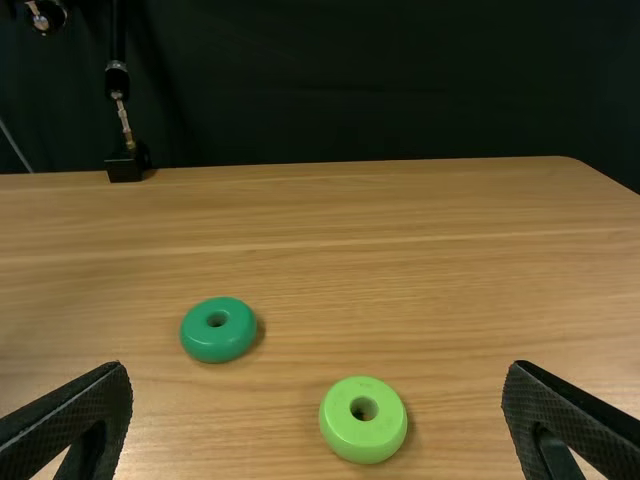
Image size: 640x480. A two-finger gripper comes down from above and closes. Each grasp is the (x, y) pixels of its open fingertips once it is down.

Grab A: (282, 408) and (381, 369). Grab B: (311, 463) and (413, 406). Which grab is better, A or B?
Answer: B

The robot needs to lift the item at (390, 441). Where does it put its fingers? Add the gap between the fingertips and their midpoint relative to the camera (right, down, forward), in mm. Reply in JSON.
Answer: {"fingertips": [[303, 416], [422, 436]], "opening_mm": 74, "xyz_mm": [30, 115, 240]}

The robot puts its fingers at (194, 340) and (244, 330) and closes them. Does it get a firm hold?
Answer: No

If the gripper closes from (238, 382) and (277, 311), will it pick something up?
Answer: No

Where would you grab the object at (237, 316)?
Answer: [[167, 348], [269, 323]]

